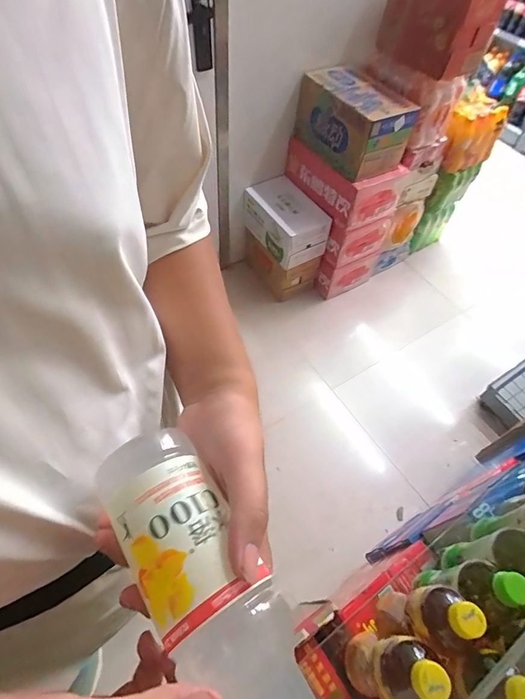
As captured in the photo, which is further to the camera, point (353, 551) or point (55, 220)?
point (353, 551)

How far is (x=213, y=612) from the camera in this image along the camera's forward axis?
0.186 m

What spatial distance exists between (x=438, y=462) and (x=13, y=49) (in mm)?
1602

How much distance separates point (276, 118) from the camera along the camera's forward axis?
5.107 feet

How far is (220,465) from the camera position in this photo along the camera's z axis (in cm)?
23.7

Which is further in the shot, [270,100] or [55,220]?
[270,100]

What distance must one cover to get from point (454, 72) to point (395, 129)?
324mm

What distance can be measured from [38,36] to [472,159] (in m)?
1.928

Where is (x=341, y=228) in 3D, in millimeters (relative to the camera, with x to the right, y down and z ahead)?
(305, -468, 1516)

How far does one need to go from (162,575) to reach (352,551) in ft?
4.106

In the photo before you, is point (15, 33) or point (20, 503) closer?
point (15, 33)

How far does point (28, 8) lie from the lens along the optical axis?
14.8cm

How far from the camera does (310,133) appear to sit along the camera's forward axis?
4.957 feet

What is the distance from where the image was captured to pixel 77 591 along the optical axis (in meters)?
0.290

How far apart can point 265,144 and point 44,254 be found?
5.362 ft

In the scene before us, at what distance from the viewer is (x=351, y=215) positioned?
1547 millimetres

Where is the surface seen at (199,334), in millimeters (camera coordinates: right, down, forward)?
(-51, -12, 317)

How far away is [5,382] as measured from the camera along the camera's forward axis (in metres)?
0.194

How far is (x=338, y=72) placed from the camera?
1.370 metres

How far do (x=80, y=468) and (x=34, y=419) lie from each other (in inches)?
1.93

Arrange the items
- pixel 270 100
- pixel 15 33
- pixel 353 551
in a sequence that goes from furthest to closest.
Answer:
1. pixel 270 100
2. pixel 353 551
3. pixel 15 33

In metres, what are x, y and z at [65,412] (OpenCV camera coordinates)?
(-0.115, 0.037, 0.229)

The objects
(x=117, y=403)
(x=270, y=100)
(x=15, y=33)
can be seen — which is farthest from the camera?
(x=270, y=100)
